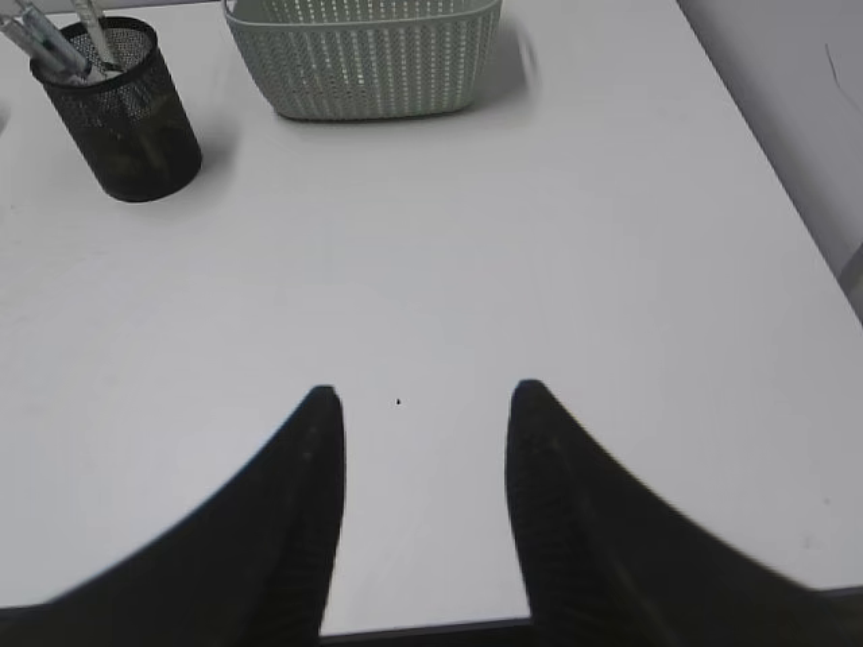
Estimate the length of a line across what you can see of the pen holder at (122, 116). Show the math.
Real size ≈ 7.7 cm
Opposite edges: (67, 131), (167, 70)
Apparent size = sqrt((167 - 67)^2 + (131 - 70)^2) = 117 px
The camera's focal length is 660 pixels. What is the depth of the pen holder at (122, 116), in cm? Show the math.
Depth = focal length * real size / apparent size = 660 * 7.7 / 117 = 43.4 cm
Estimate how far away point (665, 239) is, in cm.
42.9
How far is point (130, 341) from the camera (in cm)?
40.0
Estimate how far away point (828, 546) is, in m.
0.311
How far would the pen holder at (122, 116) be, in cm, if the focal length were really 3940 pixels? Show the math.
Depth = focal length * real size / apparent size = 3940 * 7.7 / 117 = 259.3 cm
